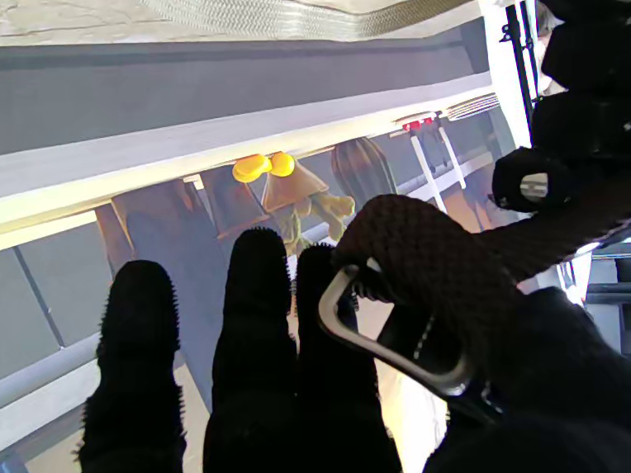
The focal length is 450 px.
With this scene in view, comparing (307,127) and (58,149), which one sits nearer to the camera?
(58,149)

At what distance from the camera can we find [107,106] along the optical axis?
42.2 cm

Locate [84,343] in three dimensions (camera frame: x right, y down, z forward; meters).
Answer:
(-0.186, 0.087, 0.367)

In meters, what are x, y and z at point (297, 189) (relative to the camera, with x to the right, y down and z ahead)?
(-0.021, -0.058, 0.561)

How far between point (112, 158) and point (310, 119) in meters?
0.280

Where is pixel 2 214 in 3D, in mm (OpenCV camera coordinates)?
(-235, -17, 346)

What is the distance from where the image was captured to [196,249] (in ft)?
1.472

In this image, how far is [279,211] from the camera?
1.747 feet

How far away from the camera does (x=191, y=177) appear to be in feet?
1.523

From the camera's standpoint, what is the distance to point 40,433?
1.098 ft

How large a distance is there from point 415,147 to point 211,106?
0.414 m

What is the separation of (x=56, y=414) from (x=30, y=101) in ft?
0.824

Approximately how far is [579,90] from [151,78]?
1.351 ft

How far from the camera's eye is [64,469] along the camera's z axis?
1.115 ft

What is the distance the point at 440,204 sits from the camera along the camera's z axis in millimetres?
814

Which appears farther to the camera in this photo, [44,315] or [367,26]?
[367,26]

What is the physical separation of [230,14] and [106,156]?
0.166 meters

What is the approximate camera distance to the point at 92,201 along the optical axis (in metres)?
0.393

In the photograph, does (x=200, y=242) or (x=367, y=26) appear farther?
(x=367, y=26)

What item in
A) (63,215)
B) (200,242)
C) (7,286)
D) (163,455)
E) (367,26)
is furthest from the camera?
(367,26)

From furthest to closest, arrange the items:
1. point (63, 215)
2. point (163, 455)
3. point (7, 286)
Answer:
point (63, 215) > point (7, 286) > point (163, 455)

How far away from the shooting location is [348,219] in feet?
2.018

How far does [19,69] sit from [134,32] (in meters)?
0.102
